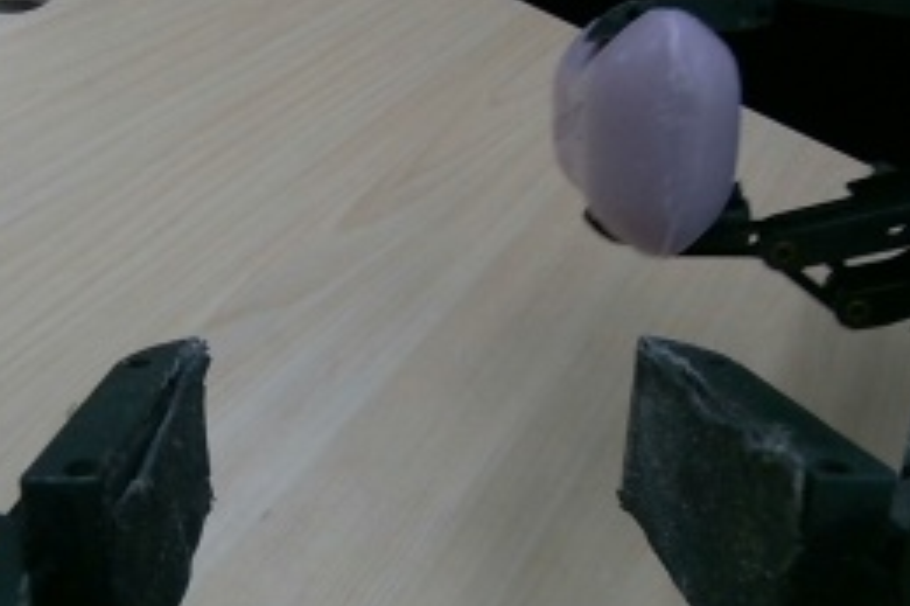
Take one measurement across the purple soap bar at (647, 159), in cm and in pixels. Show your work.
Real span ≈ 4.9 cm
Edge pixels: (647, 15), (647, 250)
Apparent span = 250 − 15 = 235 px
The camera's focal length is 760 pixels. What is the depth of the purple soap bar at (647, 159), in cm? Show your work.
Distance = focal length × real span / apparent span = 760 × 4.9 / 235 = 15.8 cm
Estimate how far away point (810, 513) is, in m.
0.07
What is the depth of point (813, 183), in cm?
42.7
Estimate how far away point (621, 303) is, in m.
0.35
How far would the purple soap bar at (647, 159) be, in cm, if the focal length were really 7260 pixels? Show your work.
Distance = focal length × real span / apparent span = 7260 × 4.9 / 235 = 151.4 cm
